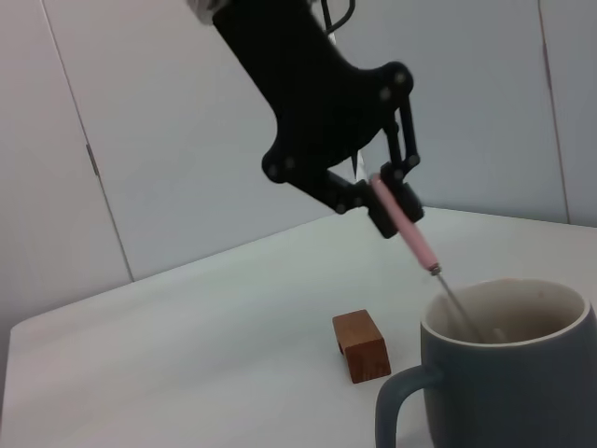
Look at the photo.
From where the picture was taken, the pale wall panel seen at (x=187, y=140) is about 0.90 meters away.
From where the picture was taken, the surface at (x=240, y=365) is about 0.50 meters away.
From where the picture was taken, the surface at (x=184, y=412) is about 0.45 meters away.
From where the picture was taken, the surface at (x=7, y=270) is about 0.83 meters away.
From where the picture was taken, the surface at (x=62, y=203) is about 0.85 meters away.
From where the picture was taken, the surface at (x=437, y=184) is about 0.86 meters away.
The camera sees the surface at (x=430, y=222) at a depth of 0.81 meters.
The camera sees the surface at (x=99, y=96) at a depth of 0.85 meters.
